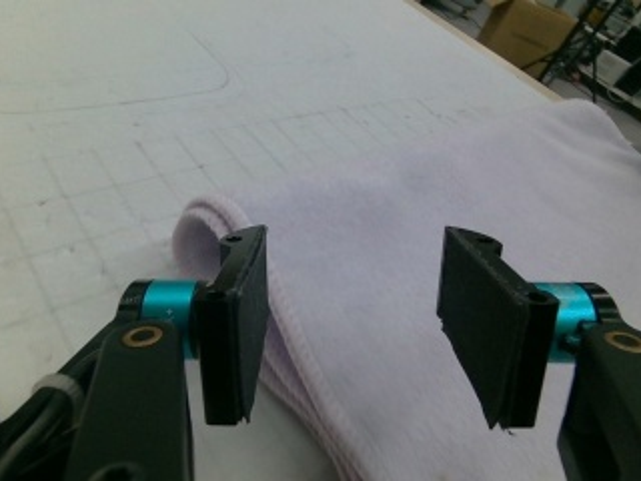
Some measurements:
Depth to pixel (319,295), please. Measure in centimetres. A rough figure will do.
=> Depth: 15 centimetres.
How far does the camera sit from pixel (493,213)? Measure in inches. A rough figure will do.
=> 9 inches, roughly.
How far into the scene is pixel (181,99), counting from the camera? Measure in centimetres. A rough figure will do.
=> Pixel (181,99) sits about 23 centimetres away.
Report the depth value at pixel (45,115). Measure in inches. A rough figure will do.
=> Roughly 8 inches.
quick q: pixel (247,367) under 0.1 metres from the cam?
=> Yes.
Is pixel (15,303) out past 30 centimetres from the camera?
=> No.
